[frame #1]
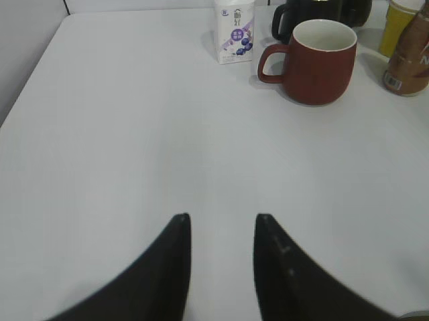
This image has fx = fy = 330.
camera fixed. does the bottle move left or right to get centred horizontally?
Left
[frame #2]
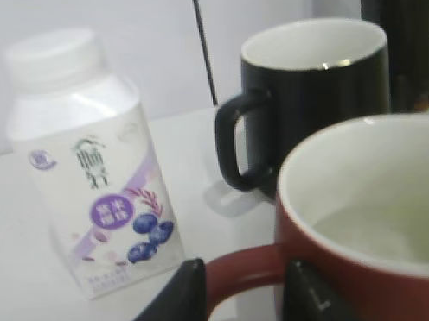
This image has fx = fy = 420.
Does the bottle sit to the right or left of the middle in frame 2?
Left
